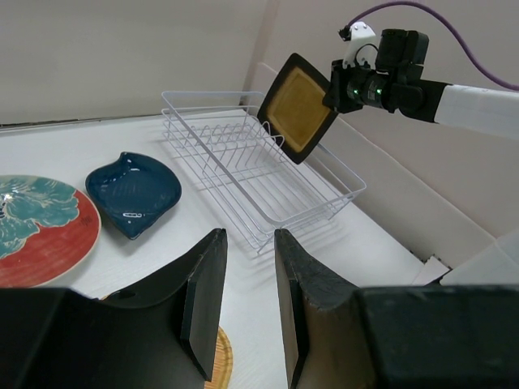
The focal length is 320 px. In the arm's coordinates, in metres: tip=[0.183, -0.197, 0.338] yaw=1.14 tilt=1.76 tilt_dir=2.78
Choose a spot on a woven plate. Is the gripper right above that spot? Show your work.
Woven plate: at (222, 369)
Where the gripper would land: below the image
Offset right in the image ≈ 0.069 m
Offset up in the image ≈ 0.070 m
Image right, in the arm's axes = (cos(yaw), sin(yaw)) = (cos(1.14), sin(1.14)) = (0.418, 0.909)
Image up, in the arm's axes = (-sin(yaw), cos(yaw)) = (-0.909, 0.418)
Move = offset right × image right + offset up × image up = 0.069 × (0.418, 0.909) + 0.070 × (-0.909, 0.418) = (-0.035, 0.092) m
Goal = tip + move = (0.183, -0.197) + (-0.035, 0.092) = (0.148, -0.105) m
Length of the move = √((-0.035)² + 0.092²) = 0.098 m
Lined up (within 0.02 m)? 0.098 ≥ 0.02, so no
